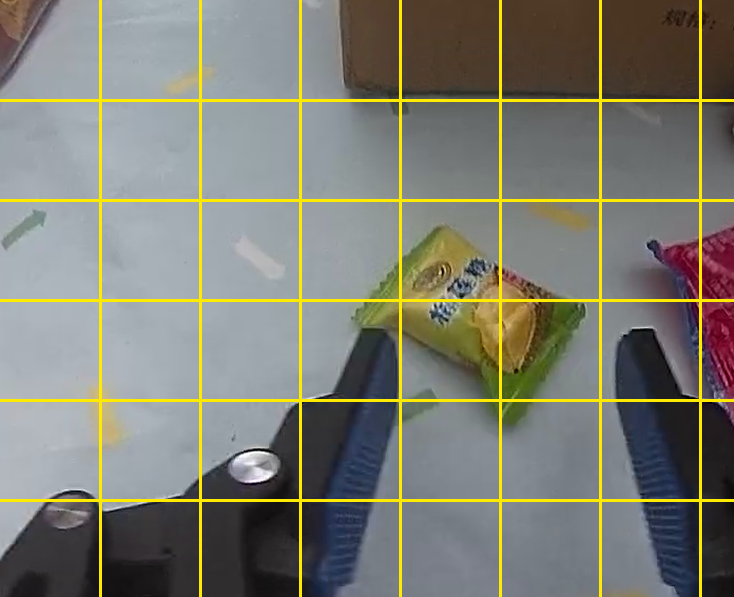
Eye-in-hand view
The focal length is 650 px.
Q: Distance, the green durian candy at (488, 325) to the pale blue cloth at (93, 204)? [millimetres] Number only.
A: 107
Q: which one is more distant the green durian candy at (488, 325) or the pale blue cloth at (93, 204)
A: pale blue cloth
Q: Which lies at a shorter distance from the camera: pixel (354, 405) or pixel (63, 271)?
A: pixel (354, 405)
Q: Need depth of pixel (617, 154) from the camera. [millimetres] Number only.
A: 165
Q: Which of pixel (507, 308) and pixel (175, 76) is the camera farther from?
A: pixel (175, 76)
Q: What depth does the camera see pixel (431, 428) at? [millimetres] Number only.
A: 137
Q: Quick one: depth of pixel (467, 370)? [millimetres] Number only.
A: 142
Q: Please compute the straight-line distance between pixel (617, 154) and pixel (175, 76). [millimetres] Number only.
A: 131
